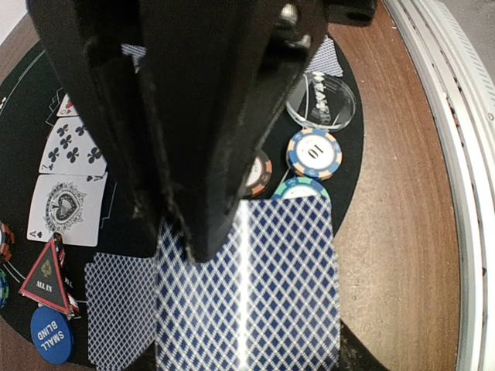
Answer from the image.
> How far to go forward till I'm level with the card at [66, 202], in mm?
Roughly 95 mm
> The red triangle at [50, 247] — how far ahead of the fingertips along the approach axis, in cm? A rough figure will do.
Roughly 6 cm
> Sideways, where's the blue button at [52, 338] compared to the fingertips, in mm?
Left by 161 mm
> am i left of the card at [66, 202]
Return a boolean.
False
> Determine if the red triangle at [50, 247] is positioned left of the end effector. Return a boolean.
True
